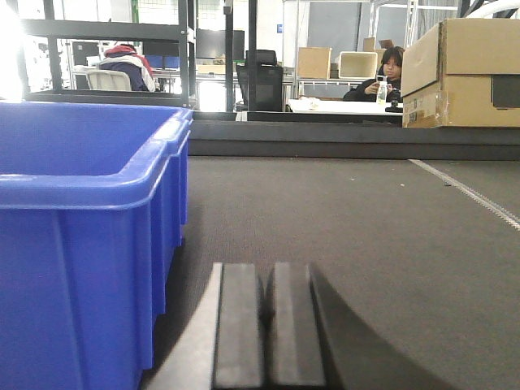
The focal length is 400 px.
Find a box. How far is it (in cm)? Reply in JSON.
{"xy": [453, 85], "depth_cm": 98.7}
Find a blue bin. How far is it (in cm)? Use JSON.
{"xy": [63, 239], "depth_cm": 22.2}
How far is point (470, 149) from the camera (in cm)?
103.5
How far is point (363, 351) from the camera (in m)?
0.08
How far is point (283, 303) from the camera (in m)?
0.10
